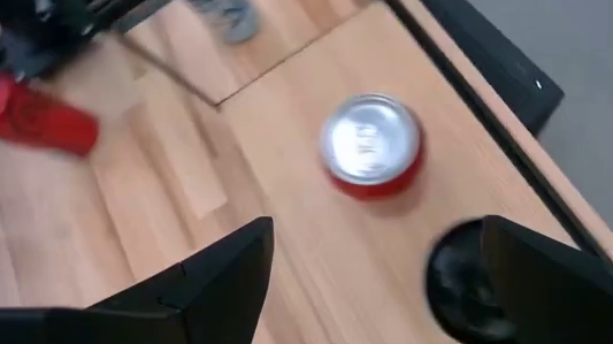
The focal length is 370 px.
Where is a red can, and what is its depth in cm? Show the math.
Pixel: (31, 119)
Opposite edges: (29, 144), (42, 93)
Apparent size = sqrt((42 - 29)^2 + (144 - 93)^2) = 53 px
True size: about 5.5 cm
Depth = focal length * true size / apparent size = 370 * 5.5 / 53 = 38.4 cm
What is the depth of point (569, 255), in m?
0.076
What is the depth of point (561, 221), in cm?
29.8
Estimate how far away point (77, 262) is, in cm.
42.4
